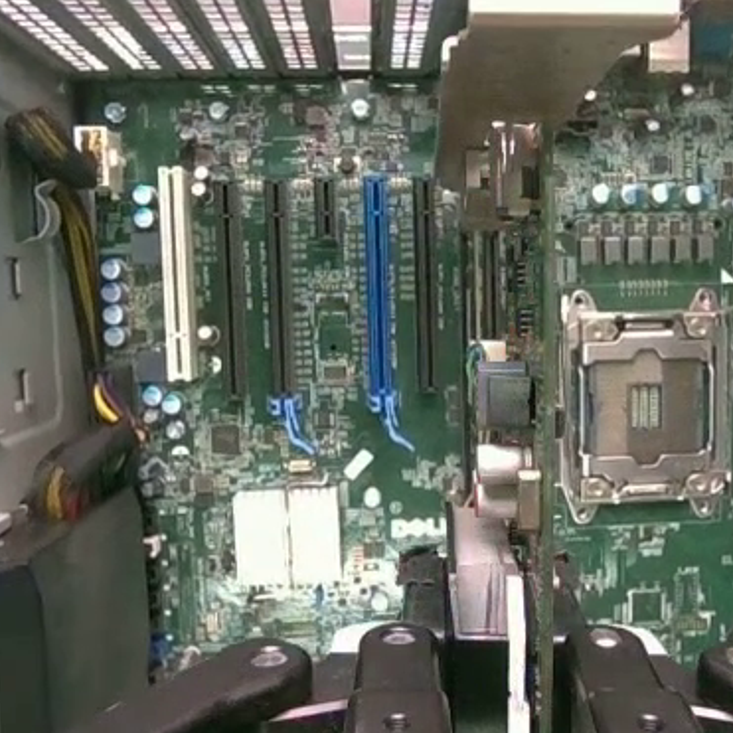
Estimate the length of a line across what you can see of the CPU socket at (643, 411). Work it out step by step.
Physical size: about 8.3 cm
Edge pixels: (642, 314), (645, 501)
Size in pixels = sqrt((645 - 642)^2 + (501 - 314)^2) = 187 px
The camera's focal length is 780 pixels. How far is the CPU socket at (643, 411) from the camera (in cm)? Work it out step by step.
Distance = focal length * physical size / size in pixels = 780 * 8.3 / 187 = 34.6 cm
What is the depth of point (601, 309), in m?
0.341
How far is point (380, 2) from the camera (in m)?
0.246
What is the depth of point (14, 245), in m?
0.265
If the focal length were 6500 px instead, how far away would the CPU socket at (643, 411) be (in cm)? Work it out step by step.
Distance = focal length * physical size / size in pixels = 6500 * 8.3 / 187 = 288.5 cm
